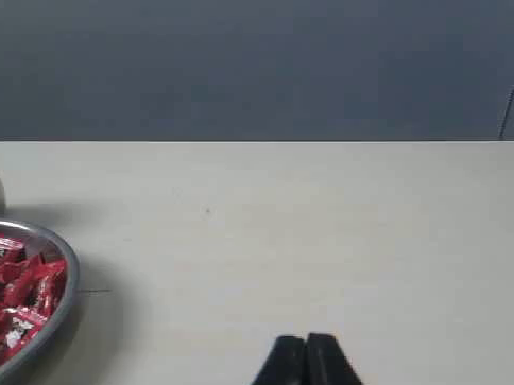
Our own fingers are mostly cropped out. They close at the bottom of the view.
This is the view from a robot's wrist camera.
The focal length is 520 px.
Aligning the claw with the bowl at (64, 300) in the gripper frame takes 16.2 cm left and 9.7 cm down.
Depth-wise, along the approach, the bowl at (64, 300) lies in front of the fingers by 21.8 cm.
